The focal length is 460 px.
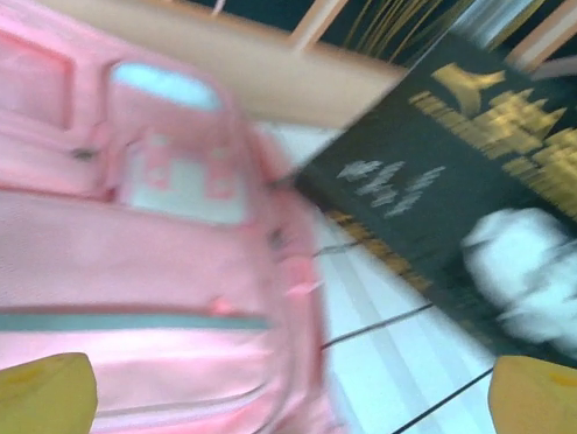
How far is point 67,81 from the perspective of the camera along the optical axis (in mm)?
366

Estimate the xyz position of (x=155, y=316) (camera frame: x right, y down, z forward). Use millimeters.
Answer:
(-81, 61, 283)

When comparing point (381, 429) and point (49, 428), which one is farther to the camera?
point (381, 429)

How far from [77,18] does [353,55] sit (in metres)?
0.365

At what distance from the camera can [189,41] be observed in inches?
19.19

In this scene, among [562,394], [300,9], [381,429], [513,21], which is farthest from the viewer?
[513,21]

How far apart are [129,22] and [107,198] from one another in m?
0.208

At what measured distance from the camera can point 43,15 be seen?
38.3cm

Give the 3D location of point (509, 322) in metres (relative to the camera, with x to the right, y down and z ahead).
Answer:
(0.099, 0.047, 0.206)

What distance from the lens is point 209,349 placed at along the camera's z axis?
0.974 feet

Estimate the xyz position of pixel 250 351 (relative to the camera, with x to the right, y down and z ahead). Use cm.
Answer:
(-2.6, 9.1, 31.4)

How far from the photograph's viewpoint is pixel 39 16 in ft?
1.241

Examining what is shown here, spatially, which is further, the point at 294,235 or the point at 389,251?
the point at 294,235

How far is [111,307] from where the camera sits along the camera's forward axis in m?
0.272

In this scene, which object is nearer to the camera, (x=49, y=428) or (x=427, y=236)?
(x=49, y=428)

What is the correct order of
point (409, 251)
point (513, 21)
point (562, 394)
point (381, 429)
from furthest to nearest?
point (513, 21) > point (381, 429) > point (409, 251) > point (562, 394)

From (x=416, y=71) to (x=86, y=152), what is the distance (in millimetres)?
235

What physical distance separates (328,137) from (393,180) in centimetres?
47.4

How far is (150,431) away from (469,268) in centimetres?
18.8

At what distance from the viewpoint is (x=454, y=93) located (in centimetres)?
25.7

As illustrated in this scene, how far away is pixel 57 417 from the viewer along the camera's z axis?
80 millimetres

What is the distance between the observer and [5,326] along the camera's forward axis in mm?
230

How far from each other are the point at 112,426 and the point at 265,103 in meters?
0.471
